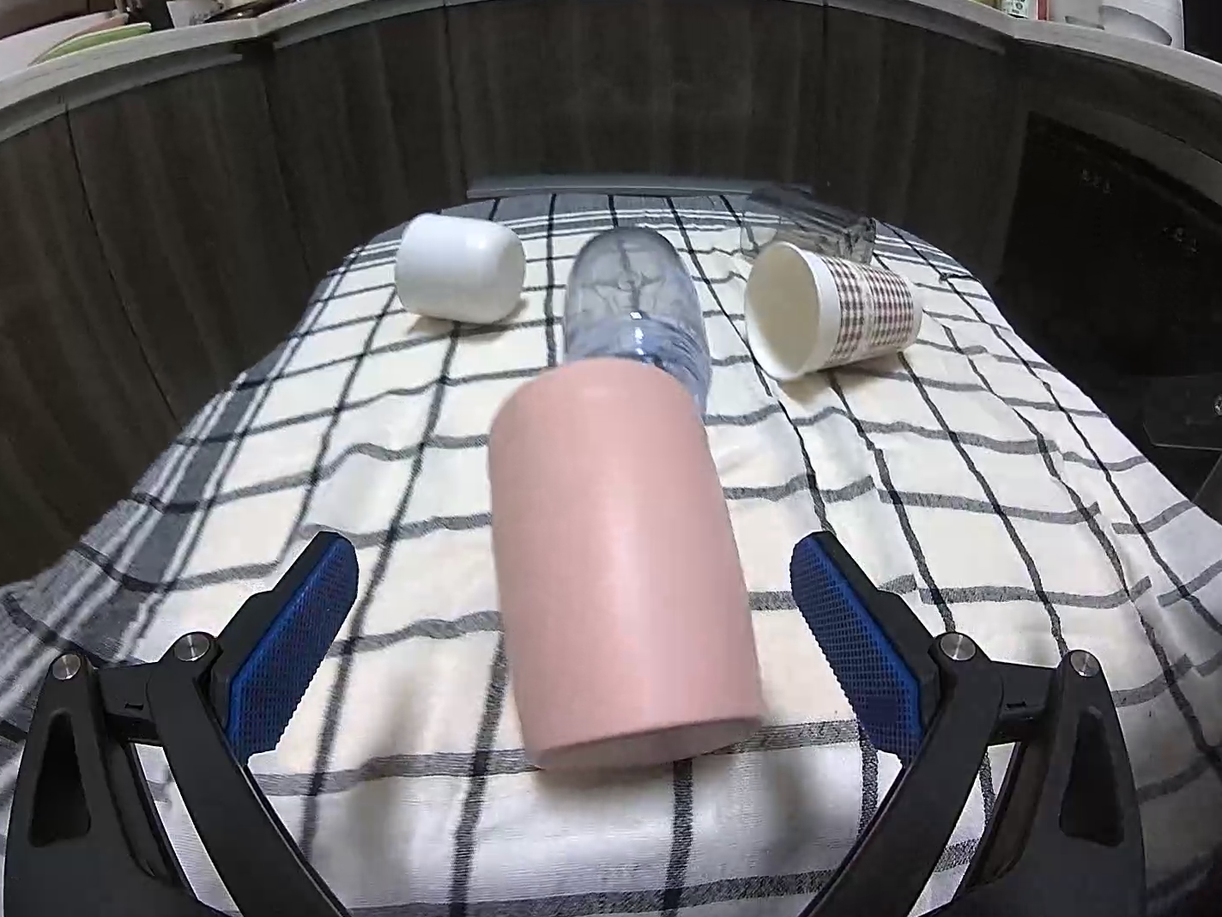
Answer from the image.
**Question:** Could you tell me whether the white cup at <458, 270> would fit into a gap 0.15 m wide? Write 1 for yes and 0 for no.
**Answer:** 1

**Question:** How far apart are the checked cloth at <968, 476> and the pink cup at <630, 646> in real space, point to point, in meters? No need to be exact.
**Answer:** 0.20

